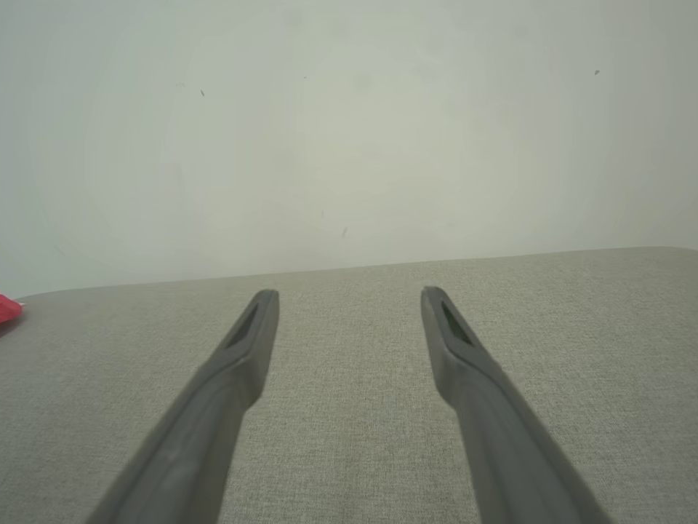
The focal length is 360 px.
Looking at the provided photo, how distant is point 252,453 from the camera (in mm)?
222

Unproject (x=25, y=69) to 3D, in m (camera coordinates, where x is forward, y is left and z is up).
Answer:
(0.624, 0.551, 0.329)

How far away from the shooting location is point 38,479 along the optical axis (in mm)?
226

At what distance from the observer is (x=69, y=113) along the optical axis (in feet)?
2.103

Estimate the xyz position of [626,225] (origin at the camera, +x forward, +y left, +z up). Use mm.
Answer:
(565, -459, 61)

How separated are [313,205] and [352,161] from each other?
103mm

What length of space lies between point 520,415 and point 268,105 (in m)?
0.611

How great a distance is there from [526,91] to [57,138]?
2.621ft

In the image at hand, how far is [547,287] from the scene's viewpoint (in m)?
0.355

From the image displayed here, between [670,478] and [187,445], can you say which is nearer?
[187,445]

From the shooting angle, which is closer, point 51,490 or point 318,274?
point 51,490

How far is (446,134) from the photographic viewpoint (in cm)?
56.1

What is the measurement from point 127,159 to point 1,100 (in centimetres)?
25.6

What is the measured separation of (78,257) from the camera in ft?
2.471

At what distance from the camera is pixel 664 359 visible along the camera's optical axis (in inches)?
9.44

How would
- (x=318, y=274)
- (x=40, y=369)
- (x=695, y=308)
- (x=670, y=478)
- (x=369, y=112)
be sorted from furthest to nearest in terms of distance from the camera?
(x=369, y=112), (x=318, y=274), (x=40, y=369), (x=695, y=308), (x=670, y=478)

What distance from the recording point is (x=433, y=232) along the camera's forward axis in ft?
2.037

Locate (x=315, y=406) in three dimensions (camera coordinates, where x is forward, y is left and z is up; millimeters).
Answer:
(248, 24, -103)

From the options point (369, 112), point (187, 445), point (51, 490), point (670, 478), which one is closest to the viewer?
point (187, 445)

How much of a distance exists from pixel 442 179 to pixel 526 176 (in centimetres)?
13.1

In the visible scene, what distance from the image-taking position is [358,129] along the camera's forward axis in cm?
58.0

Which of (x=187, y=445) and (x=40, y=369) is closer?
(x=187, y=445)

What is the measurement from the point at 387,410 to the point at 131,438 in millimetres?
183
